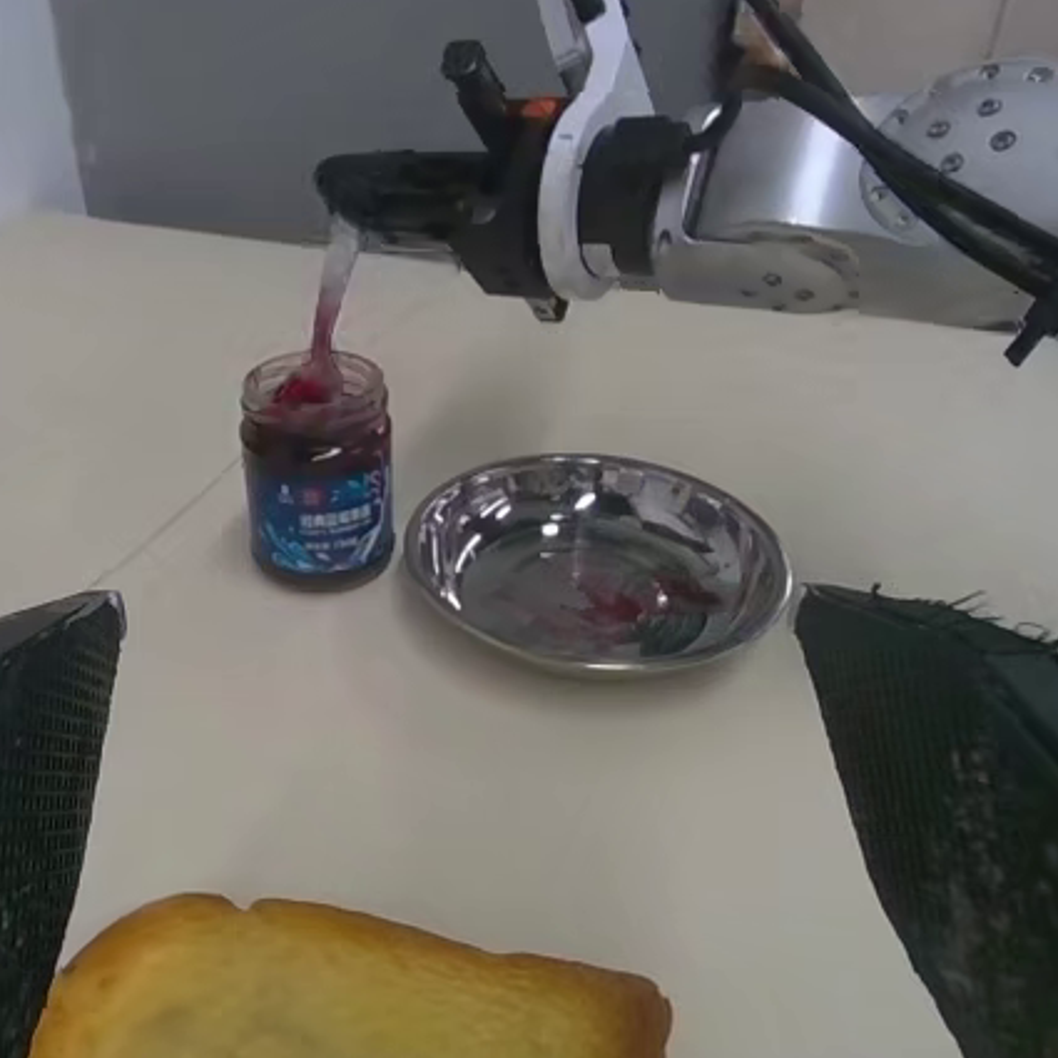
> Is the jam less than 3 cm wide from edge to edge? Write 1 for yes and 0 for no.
0
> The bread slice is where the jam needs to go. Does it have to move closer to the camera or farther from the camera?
Closer
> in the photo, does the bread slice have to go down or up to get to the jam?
Up
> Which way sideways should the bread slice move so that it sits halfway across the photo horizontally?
Right
